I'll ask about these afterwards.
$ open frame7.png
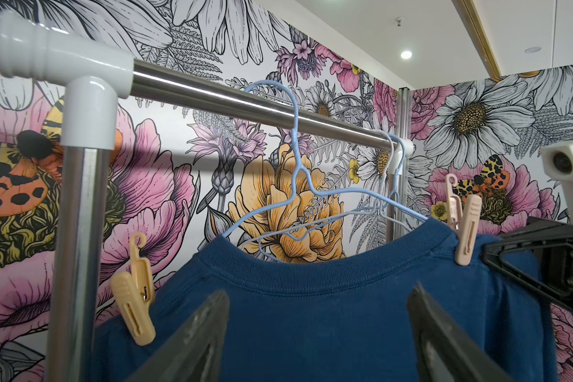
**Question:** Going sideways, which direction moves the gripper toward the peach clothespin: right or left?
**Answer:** Right

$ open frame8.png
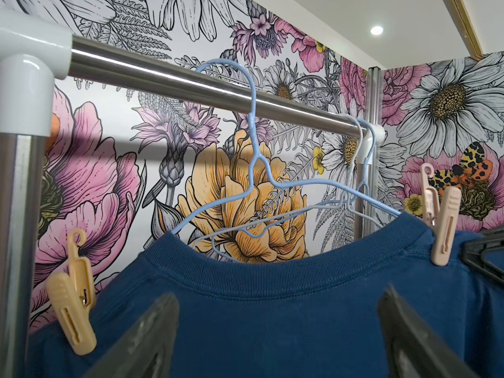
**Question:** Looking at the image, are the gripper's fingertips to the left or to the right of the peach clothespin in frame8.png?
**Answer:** Left

